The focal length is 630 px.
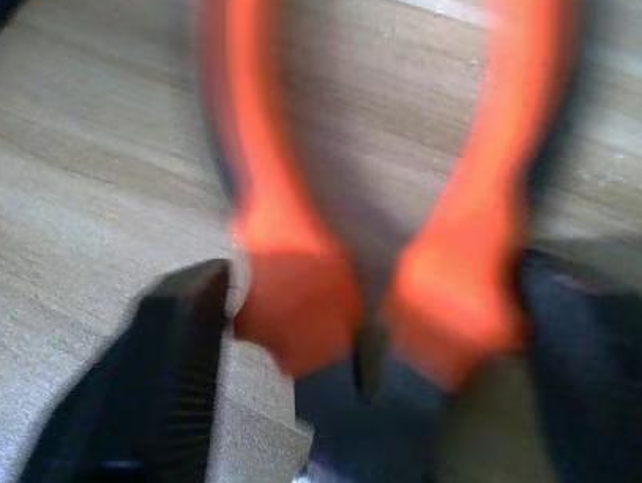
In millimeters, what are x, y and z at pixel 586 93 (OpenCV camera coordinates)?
(45, -25, 105)

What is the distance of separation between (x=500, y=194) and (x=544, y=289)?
16 millimetres

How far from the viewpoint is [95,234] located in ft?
0.410

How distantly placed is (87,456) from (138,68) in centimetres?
8.6

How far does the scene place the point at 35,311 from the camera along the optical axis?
12.5cm

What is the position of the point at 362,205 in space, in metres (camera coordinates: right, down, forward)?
(0.007, -0.006, 0.110)

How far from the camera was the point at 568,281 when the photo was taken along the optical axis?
88 millimetres

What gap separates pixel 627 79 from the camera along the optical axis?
104 mm

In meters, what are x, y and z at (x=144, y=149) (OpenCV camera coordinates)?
(-0.036, -0.019, 0.124)

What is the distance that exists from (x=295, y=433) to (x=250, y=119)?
55 millimetres

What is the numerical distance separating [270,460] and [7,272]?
0.067 m

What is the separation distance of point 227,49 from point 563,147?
61mm

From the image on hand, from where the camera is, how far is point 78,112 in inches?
5.06

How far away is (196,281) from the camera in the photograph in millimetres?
91

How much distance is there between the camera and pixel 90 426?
0.067 meters

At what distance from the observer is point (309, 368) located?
0.100m

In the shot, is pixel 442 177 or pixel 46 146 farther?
pixel 46 146

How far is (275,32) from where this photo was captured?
118mm

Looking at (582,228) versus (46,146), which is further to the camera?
(46,146)

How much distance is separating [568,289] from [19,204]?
10.7cm
